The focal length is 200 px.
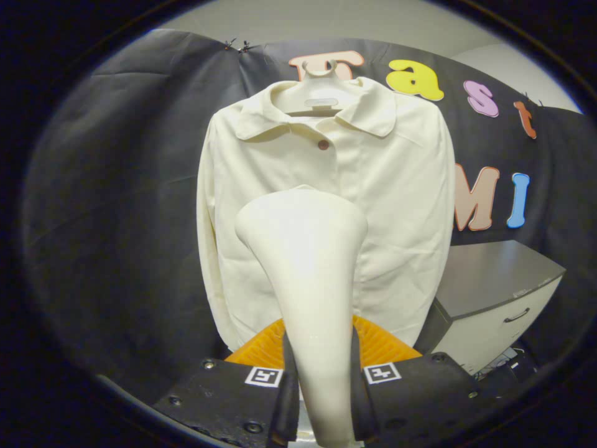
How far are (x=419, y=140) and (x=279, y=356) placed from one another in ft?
1.02

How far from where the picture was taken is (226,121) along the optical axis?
27.8cm

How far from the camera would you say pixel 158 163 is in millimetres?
424

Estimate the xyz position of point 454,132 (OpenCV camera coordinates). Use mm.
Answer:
(559, -409, 515)

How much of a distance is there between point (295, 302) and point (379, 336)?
0.05 meters

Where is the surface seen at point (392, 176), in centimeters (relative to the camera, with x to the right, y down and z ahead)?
(12.2, -7.4, 24.2)

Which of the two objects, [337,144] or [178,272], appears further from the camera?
[178,272]

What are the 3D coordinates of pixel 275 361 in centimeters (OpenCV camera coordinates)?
(-1.4, 7.7, 7.8)

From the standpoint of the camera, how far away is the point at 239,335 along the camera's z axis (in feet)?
1.08

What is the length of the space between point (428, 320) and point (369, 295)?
16.3 cm

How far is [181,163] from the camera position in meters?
0.46

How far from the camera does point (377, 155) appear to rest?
0.24 m

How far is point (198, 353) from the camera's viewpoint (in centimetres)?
44.6

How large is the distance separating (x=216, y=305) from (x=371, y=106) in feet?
1.52

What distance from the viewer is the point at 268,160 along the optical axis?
271 mm

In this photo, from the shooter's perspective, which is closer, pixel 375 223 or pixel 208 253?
pixel 375 223

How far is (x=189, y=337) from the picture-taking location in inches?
17.48

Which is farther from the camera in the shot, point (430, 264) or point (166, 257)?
point (166, 257)

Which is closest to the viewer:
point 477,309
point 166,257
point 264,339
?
point 264,339

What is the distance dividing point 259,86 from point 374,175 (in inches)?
25.53

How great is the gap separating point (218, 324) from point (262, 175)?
341 mm

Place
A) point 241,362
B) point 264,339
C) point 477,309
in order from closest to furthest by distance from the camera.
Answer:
1. point 241,362
2. point 264,339
3. point 477,309

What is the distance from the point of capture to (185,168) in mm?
472
